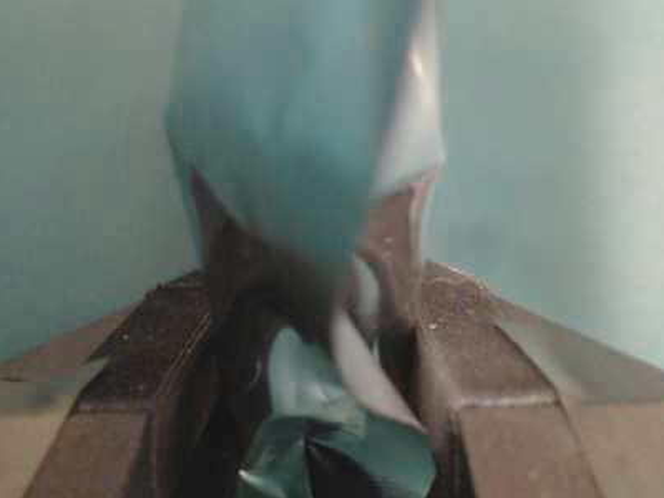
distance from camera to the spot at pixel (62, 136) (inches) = 6.2
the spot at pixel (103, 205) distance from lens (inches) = 6.1
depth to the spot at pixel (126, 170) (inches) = 6.1
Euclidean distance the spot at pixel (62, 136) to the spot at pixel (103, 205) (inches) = 0.5
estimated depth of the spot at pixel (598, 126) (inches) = 6.6
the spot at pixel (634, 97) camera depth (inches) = 6.7
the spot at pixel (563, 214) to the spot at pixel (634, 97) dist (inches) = 0.9
